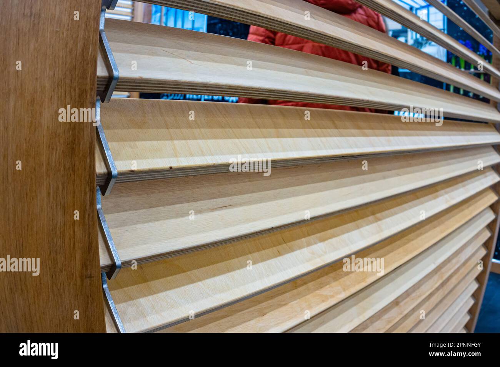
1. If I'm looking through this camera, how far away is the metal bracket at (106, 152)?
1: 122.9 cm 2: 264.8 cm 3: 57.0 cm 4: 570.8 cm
3
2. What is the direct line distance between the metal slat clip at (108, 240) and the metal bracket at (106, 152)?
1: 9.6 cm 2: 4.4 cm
1
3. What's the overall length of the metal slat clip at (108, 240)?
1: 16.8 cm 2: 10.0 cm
2
